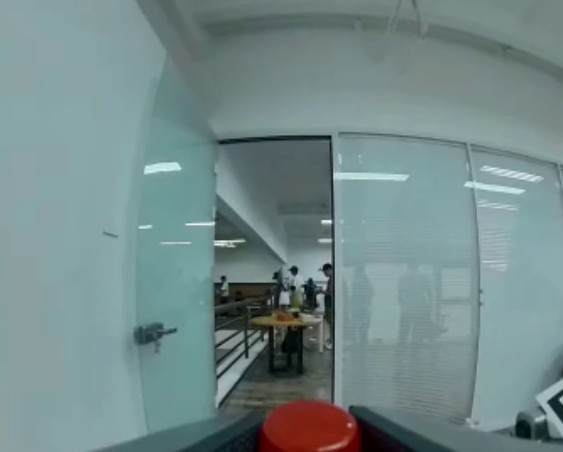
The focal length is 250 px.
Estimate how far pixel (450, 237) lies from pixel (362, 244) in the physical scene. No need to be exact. 2 ft
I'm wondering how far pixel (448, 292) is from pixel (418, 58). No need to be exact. 7 ft
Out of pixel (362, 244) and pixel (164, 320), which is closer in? pixel (164, 320)
